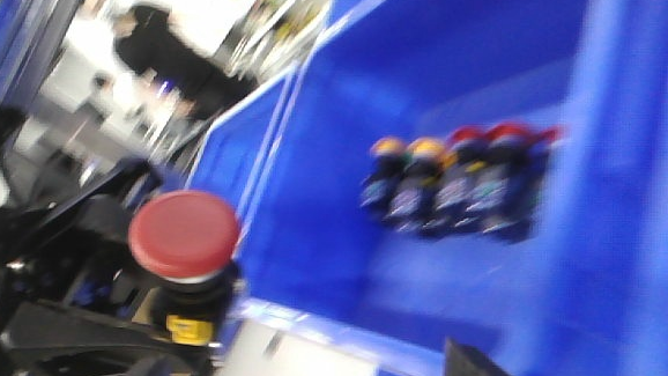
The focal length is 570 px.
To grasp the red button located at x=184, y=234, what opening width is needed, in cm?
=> 3.8 cm.
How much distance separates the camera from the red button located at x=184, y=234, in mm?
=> 198 mm.
